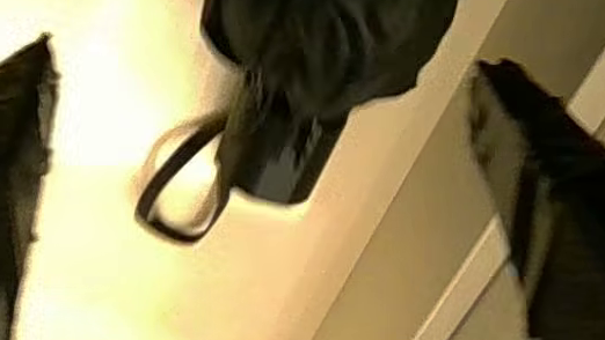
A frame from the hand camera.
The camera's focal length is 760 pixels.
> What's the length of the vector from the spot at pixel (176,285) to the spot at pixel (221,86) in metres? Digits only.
0.09
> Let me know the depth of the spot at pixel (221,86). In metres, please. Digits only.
0.26
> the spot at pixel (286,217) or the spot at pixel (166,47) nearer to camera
spot at pixel (166,47)
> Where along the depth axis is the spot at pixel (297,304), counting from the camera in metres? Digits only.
0.32
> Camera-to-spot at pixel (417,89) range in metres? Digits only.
0.27
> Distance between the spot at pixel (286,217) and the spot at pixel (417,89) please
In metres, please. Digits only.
0.07
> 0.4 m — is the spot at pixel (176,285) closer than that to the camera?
Yep.
